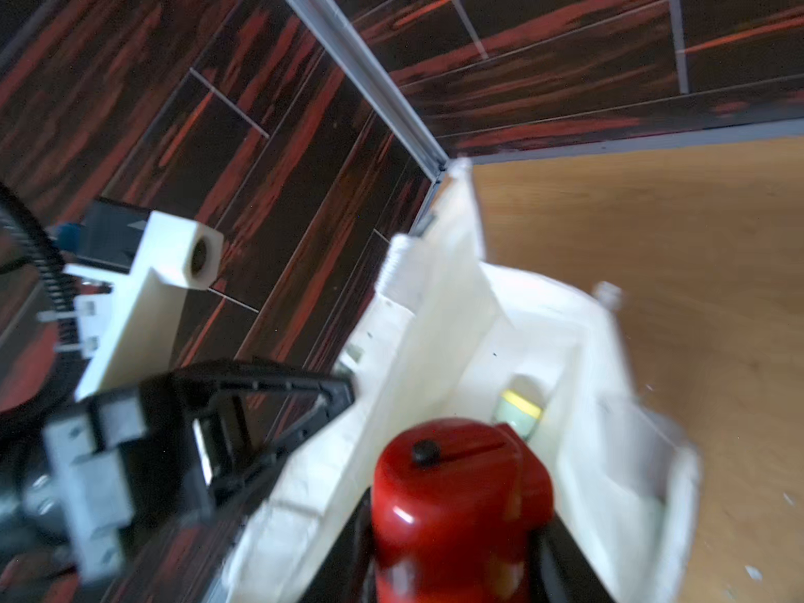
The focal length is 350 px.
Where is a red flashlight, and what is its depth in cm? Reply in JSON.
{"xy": [459, 484], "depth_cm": 7.2}
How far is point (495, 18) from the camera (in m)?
0.419
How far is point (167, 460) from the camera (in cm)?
15.0
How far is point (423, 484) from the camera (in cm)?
7.2
